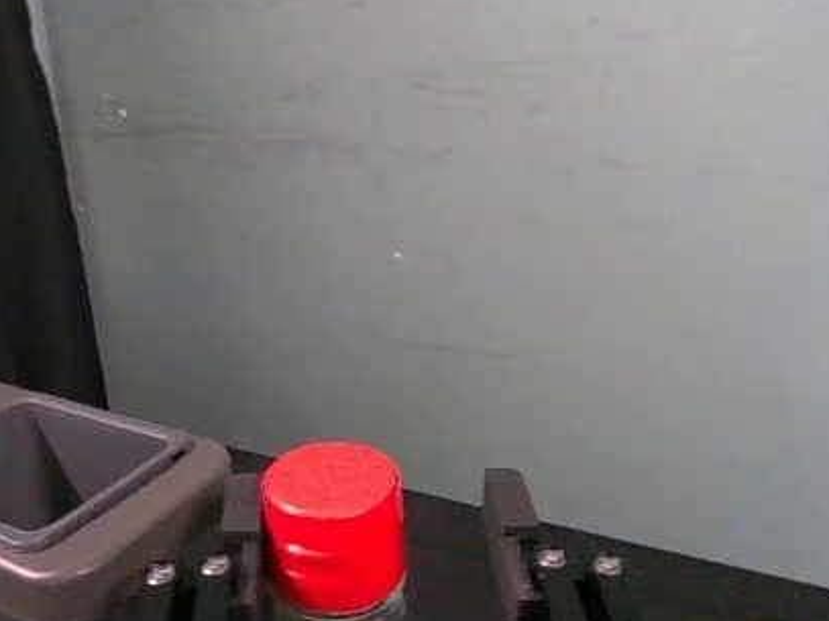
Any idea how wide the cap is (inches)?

Approximately 1.2in.

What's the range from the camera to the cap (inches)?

Approximately 6.3in.

